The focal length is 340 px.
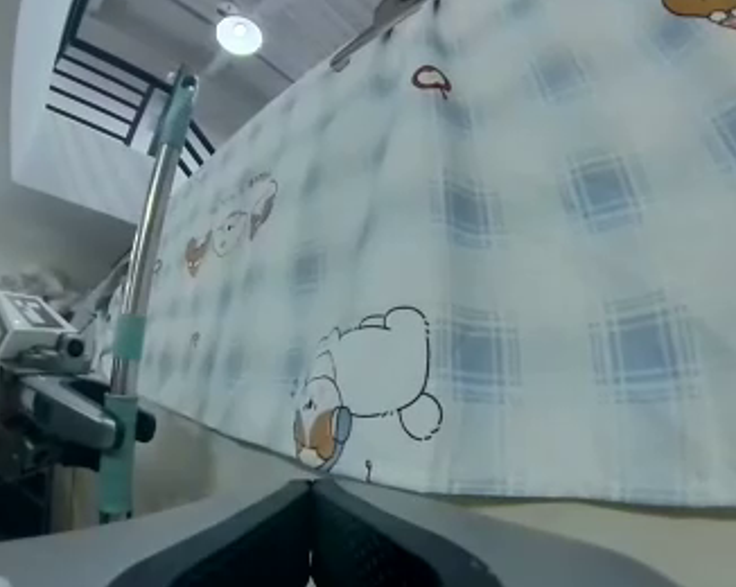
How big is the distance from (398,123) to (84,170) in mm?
2776

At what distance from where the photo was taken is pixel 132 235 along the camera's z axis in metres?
2.282

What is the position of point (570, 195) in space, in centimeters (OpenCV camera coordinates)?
(10.8, -5.2, 17.0)

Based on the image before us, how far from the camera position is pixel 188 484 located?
0.329 metres

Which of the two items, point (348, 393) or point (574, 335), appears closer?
point (574, 335)

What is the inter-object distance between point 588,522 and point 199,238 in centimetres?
51.1

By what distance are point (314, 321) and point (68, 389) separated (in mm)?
211

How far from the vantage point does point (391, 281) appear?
0.626 ft

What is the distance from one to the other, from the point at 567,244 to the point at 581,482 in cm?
11.2

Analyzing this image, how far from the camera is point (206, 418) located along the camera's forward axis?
12.24 inches

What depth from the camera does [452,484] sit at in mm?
139

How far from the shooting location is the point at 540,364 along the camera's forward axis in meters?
0.155

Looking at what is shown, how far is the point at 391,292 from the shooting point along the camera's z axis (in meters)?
0.188

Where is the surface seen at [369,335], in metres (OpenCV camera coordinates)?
(0.001, 0.023, 0.190)

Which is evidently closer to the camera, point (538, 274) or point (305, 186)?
point (538, 274)

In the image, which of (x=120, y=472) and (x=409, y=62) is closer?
(x=120, y=472)

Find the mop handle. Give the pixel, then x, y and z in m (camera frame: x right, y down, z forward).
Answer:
(145, 287), at (-0.175, -0.007, 0.234)

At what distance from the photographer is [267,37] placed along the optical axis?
3.077m
